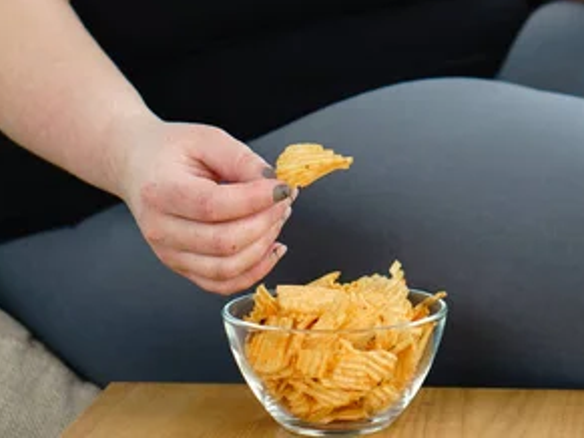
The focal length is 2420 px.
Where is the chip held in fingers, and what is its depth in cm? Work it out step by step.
Position in the image: (310, 163)
Edge pixels: (275, 167), (352, 157)
Apparent span = sqrt((352 - 275)^2 + (167 - 157)^2) = 78 px
Real span: about 4.7 cm
Depth = focal length * real span / apparent span = 2420 * 4.7 / 78 = 145.8 cm
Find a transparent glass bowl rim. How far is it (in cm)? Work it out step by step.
Position in the image: (334, 332)
Edge pixels: (225, 322), (444, 316)
Apparent span = sqrt((444 - 225)^2 + (322 - 316)^2) = 219 px
Real span: about 13.9 cm
Depth = focal length * real span / apparent span = 2420 * 13.9 / 219 = 153.6 cm
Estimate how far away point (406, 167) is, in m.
1.67
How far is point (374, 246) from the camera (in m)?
1.65
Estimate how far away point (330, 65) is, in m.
1.94
